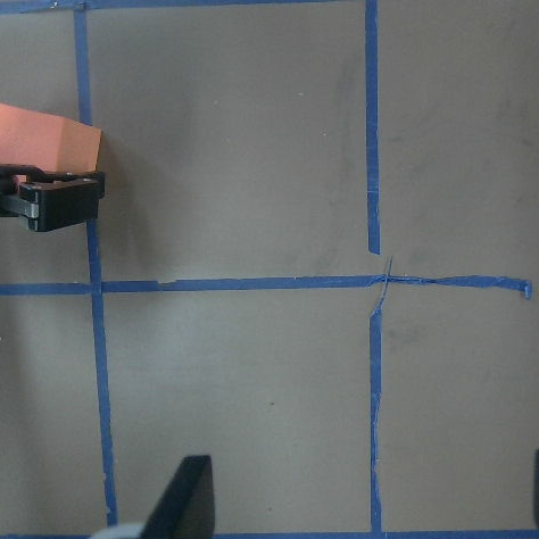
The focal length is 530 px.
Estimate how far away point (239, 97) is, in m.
0.438
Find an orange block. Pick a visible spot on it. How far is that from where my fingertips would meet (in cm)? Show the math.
Where the fingertips would meet: pixel (370, 464), depth ≈ 16.0 cm
Orange block: pixel (22, 137), depth ≈ 38.6 cm
Ahead = object depth - fingertip depth = 38.6 - 16.0 = 22.6 cm
Right of the fingertips ≈ -23.8 cm
Down from the fingertips ≈ -15.9 cm
Total distance = √(ahead² + right² + down²) = √(22.6² + (-23.8)² + (-15.9)²) = 36.5 cm
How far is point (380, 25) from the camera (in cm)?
42.9
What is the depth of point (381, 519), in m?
0.480
